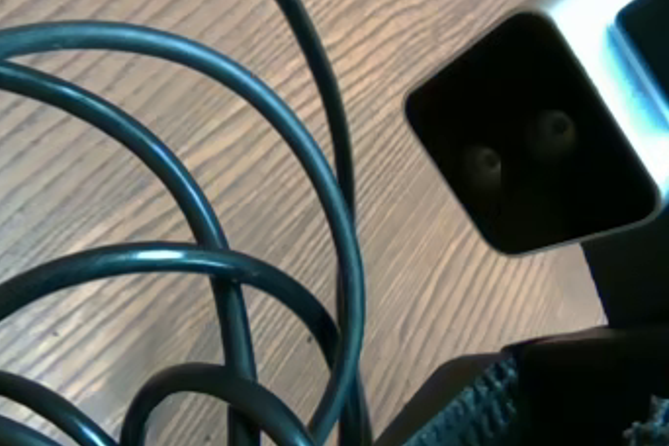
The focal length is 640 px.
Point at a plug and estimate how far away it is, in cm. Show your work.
Pixel: (566, 149)
Opposite edges: (505, 20), (638, 223)
Span in the image = sqrt((638 - 505)^2 + (223 - 20)^2) = 243 px
Actual span ≈ 4.1 cm
Depth = focal length * actual span / span in the image = 640 * 4.1 / 243 = 10.8 cm
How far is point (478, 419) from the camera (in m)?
0.13
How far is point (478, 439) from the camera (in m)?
0.12
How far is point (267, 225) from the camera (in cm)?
35.3
